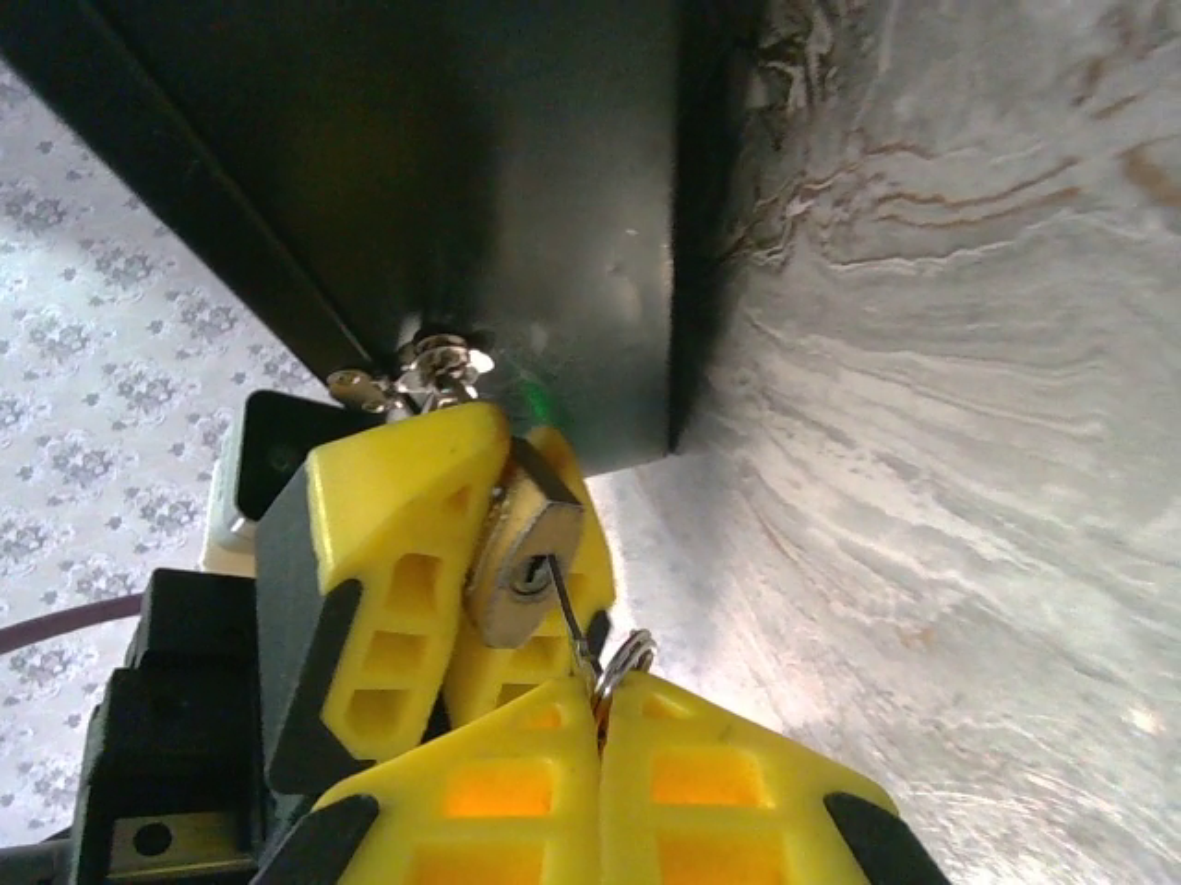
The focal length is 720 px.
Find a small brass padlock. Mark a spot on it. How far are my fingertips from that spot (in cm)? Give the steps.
Where the fingertips would meet: at (601, 716), depth ≈ 9.3 cm
Small brass padlock: at (526, 555), depth ≈ 11.9 cm
Ahead = object depth − fingertip depth = 11.9 − 9.3 = 2.6 cm
Right of the fingertips ≈ -1.2 cm
Down from the fingertips ≈ -1.7 cm
Distance = √(ahead² + right² + down²) = √(2.6² + (-1.2)² + (-1.7)²) = 3.3 cm
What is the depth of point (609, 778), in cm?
6.7
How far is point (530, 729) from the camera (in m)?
0.077
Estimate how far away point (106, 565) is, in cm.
65.8
